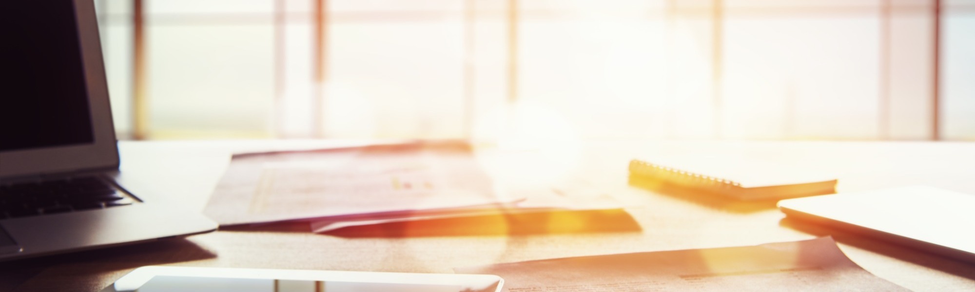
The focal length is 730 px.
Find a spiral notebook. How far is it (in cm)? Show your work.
Location: (734, 179)
Opposite edges: (631, 173), (833, 185)
Size in pixels = sqrt((833 - 631)^2 + (185 - 173)^2) = 202 px
Physical size ≈ 19.0 cm
Distance from the camera = focal length * physical size / size in pixels = 730 * 19.0 / 202 = 68.7 cm
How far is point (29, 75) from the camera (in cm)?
65.4
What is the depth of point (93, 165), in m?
0.69
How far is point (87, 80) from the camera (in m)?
0.69
